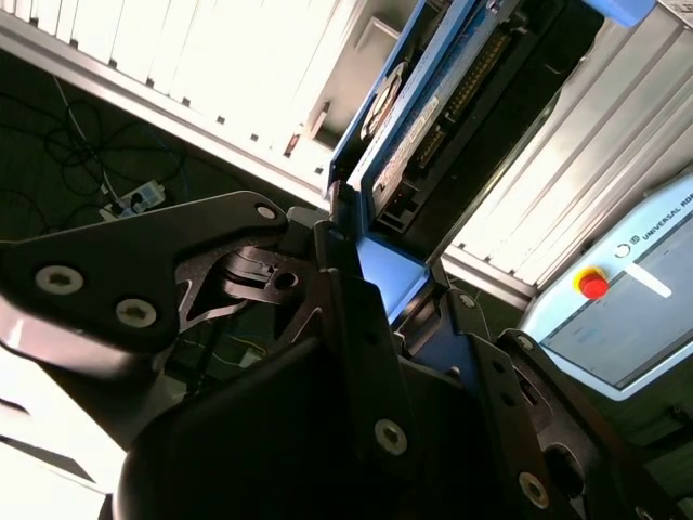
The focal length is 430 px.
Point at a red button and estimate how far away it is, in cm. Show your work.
Position in the image: (592, 284)
Edges: (584, 276), (603, 295)
Apparent size = sqrt((603 - 584)**2 + (295 - 276)**2) = 27 px
True size ~ 3.1 cm
Distance = focal length * true size / apparent size = 430 * 3.1 / 27 = 49.4 cm
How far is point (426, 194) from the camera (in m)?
0.130
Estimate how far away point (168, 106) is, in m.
0.457
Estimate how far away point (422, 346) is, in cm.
12.3
